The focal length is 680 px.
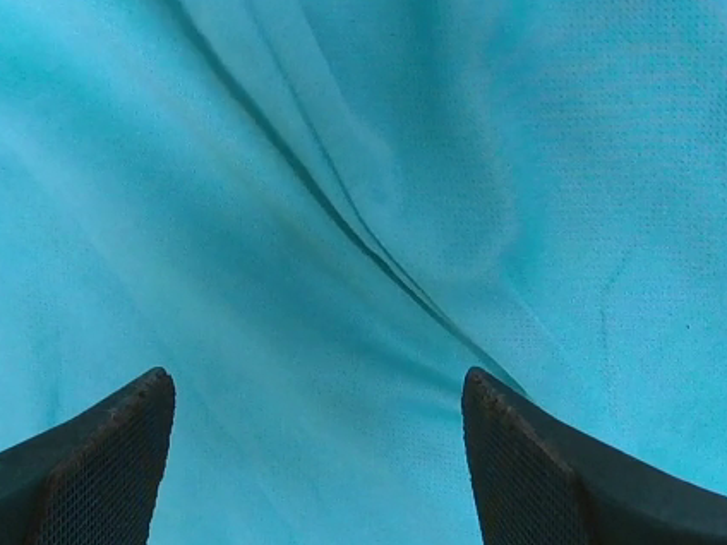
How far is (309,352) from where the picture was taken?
0.209 meters

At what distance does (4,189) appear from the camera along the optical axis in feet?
0.673

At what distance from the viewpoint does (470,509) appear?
21.9 cm

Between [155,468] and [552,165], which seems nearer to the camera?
[155,468]

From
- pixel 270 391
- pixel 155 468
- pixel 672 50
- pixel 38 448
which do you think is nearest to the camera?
pixel 38 448

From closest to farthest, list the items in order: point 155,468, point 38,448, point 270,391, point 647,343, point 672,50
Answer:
1. point 38,448
2. point 155,468
3. point 672,50
4. point 647,343
5. point 270,391

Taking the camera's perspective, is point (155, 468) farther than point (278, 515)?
No

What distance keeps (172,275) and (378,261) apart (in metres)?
0.064

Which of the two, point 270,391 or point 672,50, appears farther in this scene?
point 270,391

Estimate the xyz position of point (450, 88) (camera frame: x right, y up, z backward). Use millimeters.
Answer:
(23, 49, -181)

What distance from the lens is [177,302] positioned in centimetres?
20.9

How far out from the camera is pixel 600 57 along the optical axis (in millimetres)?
175

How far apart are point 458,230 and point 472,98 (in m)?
0.036

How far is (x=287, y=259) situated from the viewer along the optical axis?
0.659 ft

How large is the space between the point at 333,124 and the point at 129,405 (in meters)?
0.102

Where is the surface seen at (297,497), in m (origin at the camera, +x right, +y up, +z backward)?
(-0.023, -0.077, -0.227)

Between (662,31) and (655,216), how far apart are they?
0.047m

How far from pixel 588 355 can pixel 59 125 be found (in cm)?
17.0

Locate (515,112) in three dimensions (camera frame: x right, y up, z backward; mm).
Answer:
(40, 42, -182)

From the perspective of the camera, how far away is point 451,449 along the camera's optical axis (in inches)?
8.36

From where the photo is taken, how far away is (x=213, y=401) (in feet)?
0.719

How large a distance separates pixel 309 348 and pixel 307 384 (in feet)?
0.042

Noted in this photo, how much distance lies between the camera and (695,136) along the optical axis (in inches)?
6.99
